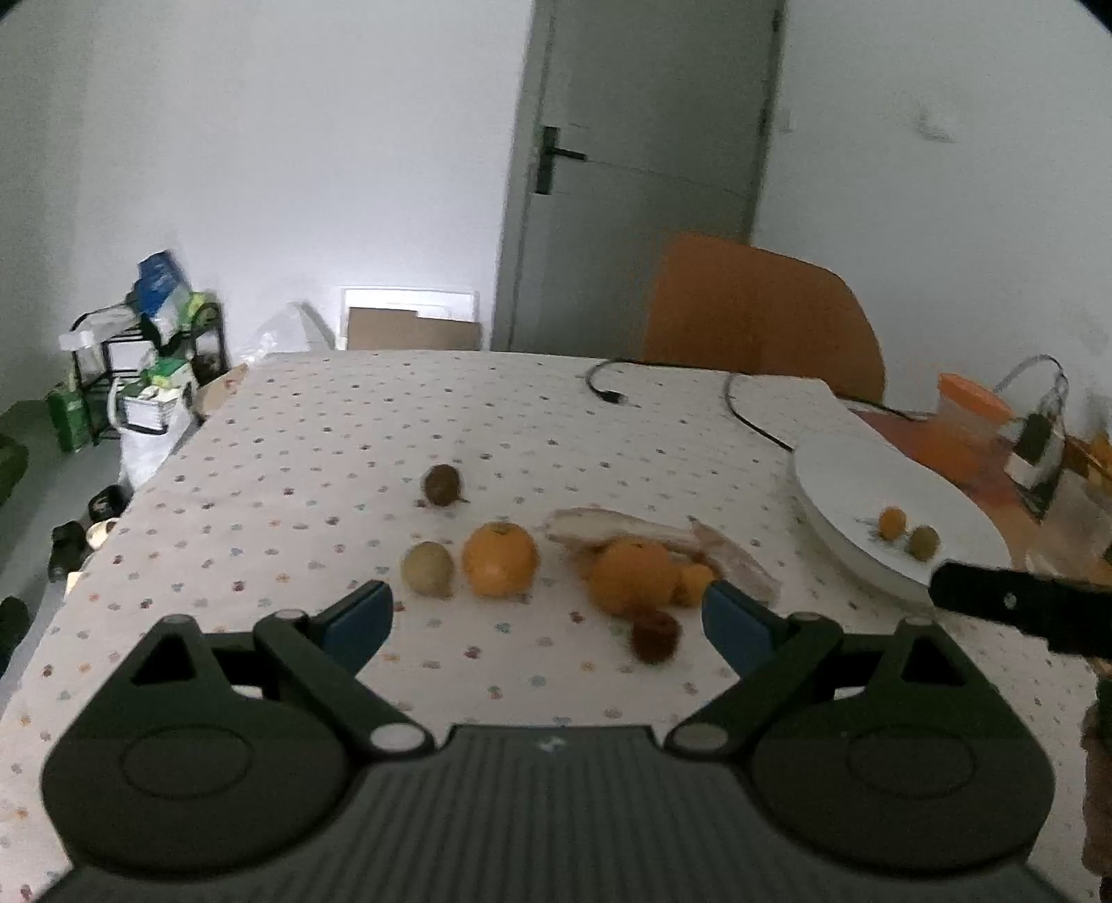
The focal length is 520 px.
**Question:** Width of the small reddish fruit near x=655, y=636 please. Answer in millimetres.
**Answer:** Around 23 millimetres across.

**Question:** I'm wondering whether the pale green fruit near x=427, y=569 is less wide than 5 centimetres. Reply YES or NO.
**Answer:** YES

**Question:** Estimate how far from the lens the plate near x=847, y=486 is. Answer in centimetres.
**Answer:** 37.7 centimetres.

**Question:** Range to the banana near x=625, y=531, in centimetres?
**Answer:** The depth is 27.1 centimetres.

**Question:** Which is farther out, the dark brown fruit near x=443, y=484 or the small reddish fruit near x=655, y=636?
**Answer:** The dark brown fruit lies farther out.

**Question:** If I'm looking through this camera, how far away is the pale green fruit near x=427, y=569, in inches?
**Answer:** Close to 9.5 inches.

